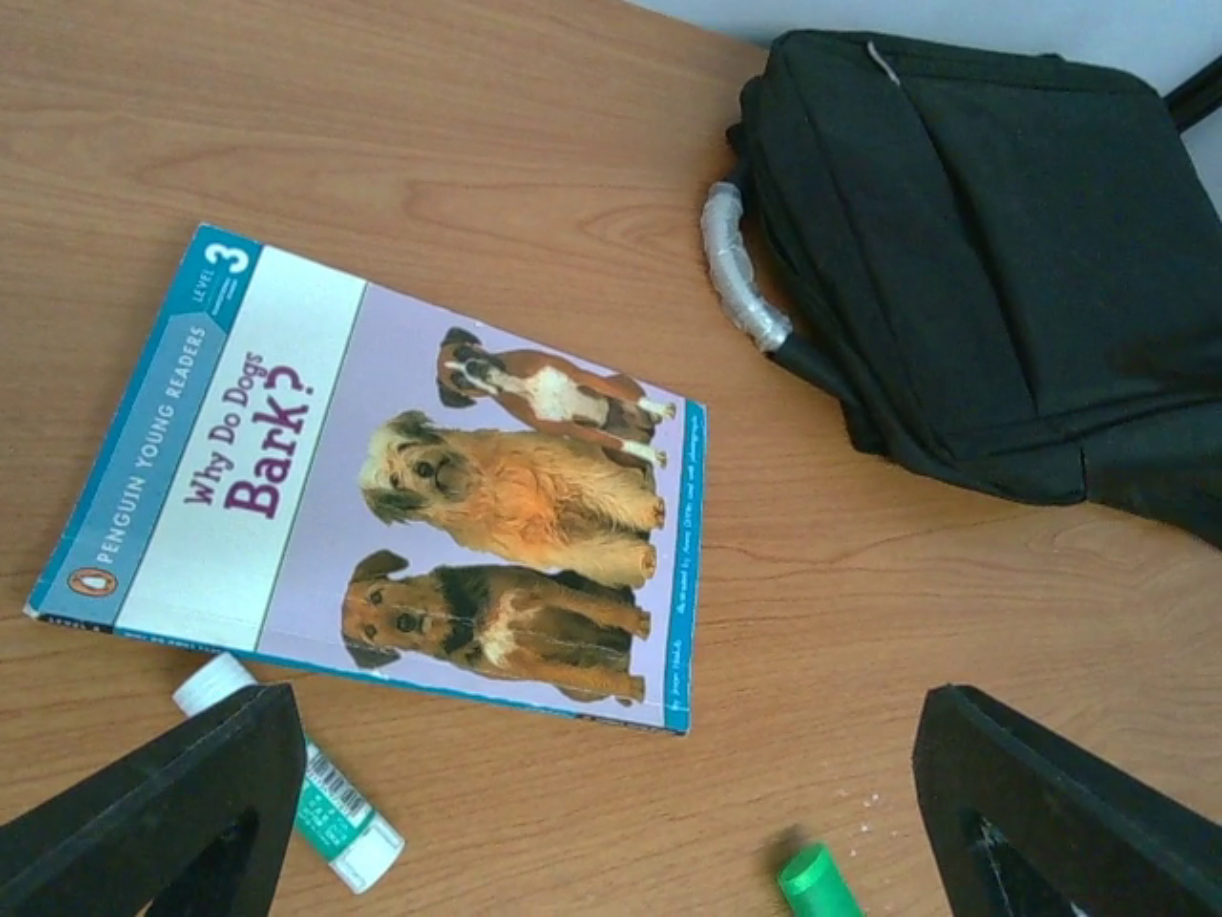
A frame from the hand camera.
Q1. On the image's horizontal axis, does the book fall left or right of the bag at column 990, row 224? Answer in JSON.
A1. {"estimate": "left"}

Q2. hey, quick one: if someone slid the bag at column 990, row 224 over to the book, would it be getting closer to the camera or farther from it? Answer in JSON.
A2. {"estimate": "closer"}

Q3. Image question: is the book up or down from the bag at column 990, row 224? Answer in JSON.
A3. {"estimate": "down"}

